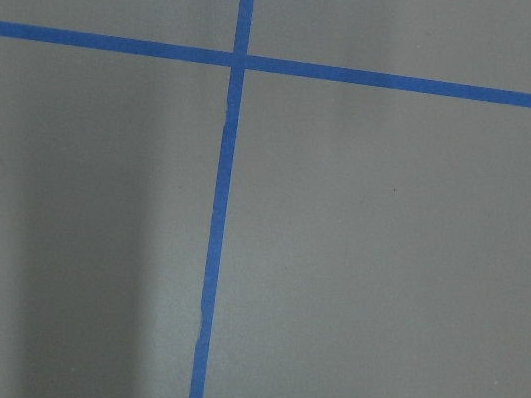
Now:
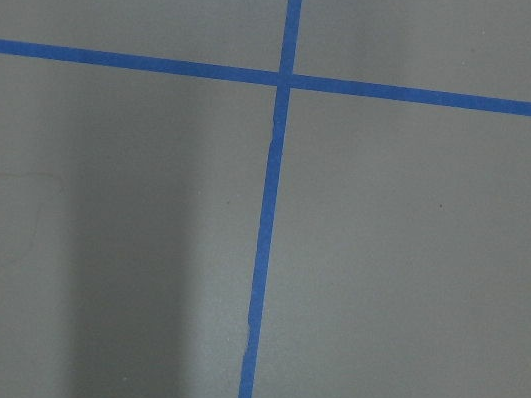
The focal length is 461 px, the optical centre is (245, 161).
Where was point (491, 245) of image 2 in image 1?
[445, 230]
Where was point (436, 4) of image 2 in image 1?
out of view
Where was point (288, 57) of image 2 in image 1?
[242, 37]
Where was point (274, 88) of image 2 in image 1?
[228, 69]
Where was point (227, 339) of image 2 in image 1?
[179, 326]
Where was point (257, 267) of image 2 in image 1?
[210, 253]
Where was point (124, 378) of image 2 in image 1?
[72, 368]
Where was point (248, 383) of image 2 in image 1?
[201, 371]
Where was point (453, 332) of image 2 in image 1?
[406, 316]
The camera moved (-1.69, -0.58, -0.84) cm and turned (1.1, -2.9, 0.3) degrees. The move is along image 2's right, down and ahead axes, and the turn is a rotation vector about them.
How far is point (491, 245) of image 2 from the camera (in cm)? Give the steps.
Same point in image 1: (445, 230)
Lens distortion: small
Without the rotation = (445, 230) rotated by (-1.1, 2.9, -0.3) degrees = (474, 240)
Parallax in x = 474 - 491 = -17 px
Pixels from centre = 474 - 245 = 229 px
Depth = (focal length * move right - pixels from centre * move ahead) / parallax = (461 * (-1.69) - 229 * (-0.84)) / (-17) = (-779.09 - (-192.36)) / (-17) = -586.73 / (-17) = 34.5 cm
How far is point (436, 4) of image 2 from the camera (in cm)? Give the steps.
Same point in image 1: out of view, so can't triangulate
Depth by eye: about 33.7 cm
